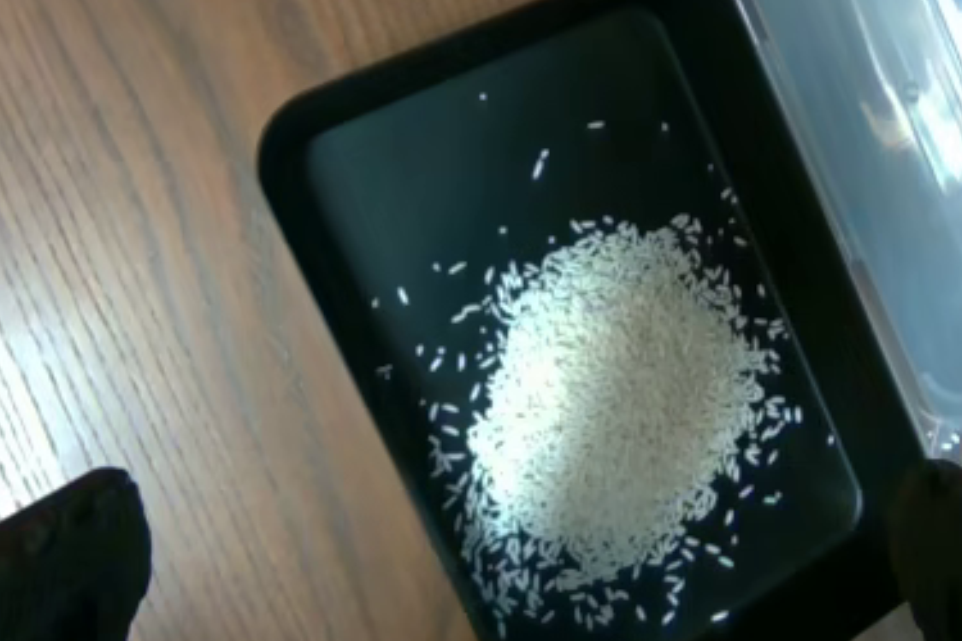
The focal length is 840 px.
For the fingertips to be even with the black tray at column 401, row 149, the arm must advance 8.7 inches.
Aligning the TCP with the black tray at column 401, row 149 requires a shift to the left.
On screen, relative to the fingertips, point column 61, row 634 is lower.
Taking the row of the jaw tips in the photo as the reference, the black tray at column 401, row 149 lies above it.
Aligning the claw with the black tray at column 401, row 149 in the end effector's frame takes 1.7 inches left and 1.7 inches down.
